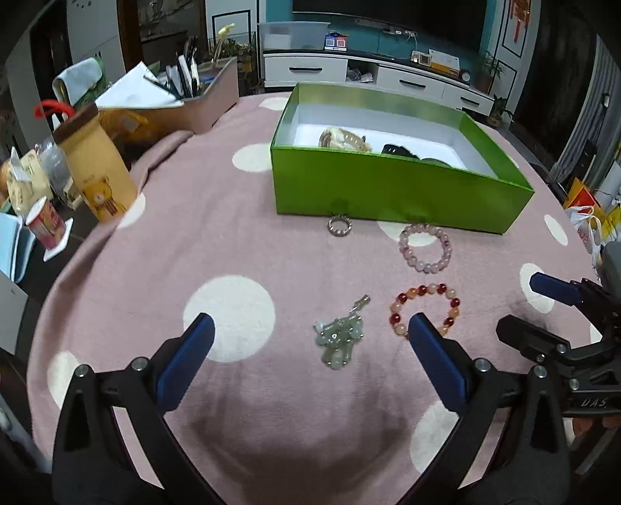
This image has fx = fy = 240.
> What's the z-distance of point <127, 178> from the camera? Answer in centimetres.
21.9 cm
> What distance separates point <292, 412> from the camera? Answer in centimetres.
12.5 cm
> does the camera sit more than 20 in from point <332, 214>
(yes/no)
no
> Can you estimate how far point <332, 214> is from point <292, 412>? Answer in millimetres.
170 mm
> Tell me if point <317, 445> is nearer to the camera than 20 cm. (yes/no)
yes
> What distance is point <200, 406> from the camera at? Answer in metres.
0.121 m
